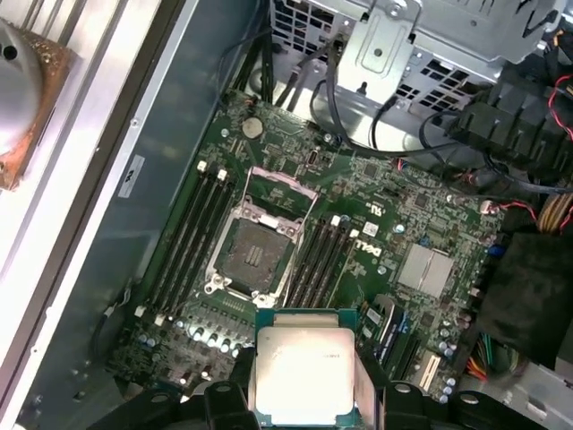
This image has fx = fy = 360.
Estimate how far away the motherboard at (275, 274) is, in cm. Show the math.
Real span ≈ 30.7 cm
Edges: (165, 229), (455, 349)
Apparent span = √((455 - 165)² + (349 - 229)²) = 314 px
Distance from the camera = focal length × real span / apparent span = 360 × 30.7 / 314 = 35.2 cm
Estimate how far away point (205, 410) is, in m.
0.10
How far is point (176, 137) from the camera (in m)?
0.28
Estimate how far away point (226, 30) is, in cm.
29.0
